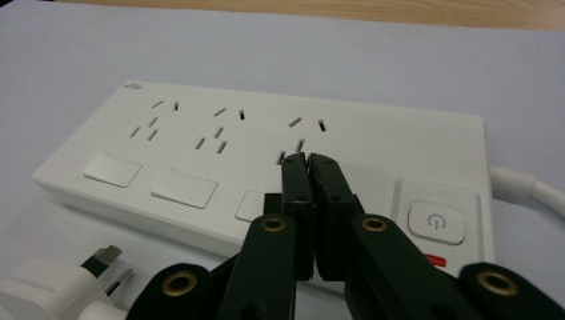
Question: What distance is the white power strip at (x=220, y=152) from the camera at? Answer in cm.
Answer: approximately 14.0 cm

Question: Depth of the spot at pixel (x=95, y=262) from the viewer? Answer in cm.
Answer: approximately 11.8 cm

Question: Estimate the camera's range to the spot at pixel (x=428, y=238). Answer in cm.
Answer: approximately 9.7 cm

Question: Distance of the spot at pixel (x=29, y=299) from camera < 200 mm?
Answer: yep

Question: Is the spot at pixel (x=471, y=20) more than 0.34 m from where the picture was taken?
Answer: nope

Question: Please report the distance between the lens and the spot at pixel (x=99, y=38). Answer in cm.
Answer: approximately 31.3 cm

